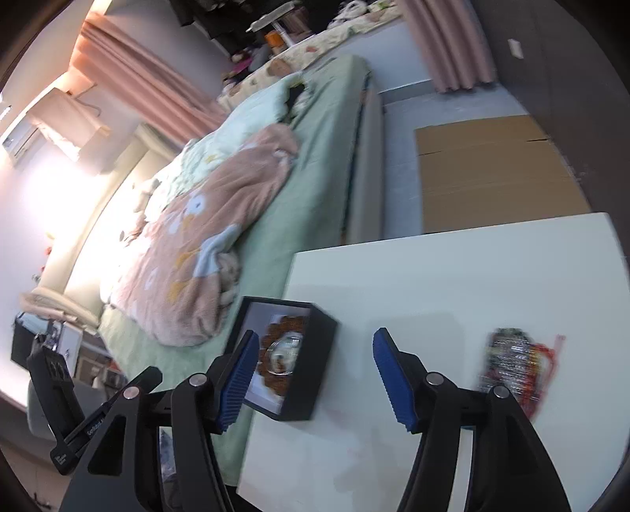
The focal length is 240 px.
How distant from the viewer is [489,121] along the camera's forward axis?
2.580 feet

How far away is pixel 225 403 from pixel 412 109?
1.61 meters

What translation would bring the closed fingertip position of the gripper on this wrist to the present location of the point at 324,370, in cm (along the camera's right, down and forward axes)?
(0.9, 7.0, 11.3)

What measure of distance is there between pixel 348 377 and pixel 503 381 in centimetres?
15.3

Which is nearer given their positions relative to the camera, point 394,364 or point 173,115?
point 394,364

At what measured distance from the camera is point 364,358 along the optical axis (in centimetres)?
23.2

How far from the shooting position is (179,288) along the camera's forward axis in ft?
1.27

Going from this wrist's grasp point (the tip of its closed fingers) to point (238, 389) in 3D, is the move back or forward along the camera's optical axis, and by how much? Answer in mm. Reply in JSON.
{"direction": "back", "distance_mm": 45}

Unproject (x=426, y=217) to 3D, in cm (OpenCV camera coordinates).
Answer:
(39.6, -18.4, 78.7)

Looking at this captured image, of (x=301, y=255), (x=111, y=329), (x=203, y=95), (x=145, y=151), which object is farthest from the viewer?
(x=145, y=151)

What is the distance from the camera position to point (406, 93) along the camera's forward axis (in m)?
1.20

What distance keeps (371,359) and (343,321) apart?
0.185 ft

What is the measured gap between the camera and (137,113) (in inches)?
57.76

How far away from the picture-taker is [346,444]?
192 millimetres

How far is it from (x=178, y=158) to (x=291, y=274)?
1.39 meters

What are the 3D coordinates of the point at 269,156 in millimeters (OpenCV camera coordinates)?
(-109, -270, 530)

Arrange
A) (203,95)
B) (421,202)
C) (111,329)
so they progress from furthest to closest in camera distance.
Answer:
(203,95) → (111,329) → (421,202)

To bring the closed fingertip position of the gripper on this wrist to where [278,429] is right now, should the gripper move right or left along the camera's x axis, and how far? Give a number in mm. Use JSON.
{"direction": "left", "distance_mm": 43}

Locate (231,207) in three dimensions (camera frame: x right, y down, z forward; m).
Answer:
(-0.176, -0.130, 0.478)

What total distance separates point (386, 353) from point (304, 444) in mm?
194

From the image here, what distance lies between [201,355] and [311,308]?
28.6 cm

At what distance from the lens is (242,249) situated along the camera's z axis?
1.528 ft

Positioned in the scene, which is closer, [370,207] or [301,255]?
[301,255]

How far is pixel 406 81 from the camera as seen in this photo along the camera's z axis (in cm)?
114.2

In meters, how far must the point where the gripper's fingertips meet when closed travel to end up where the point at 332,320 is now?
0.13

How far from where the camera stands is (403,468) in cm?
15.1

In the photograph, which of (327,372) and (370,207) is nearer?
(327,372)
